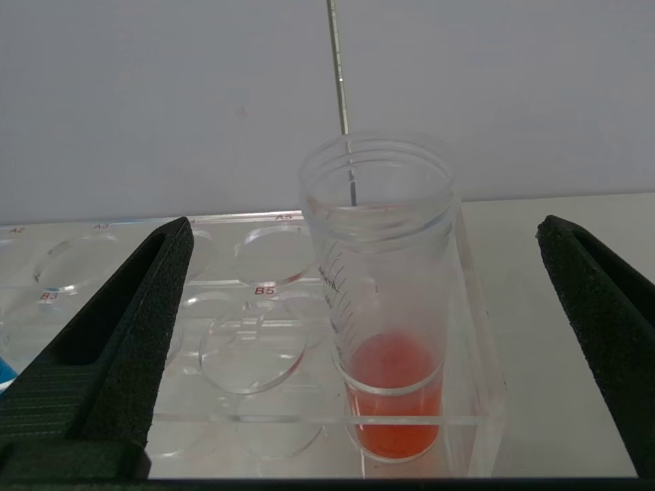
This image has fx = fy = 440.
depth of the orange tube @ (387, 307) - 21.8 cm
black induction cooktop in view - no
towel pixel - no towel in view
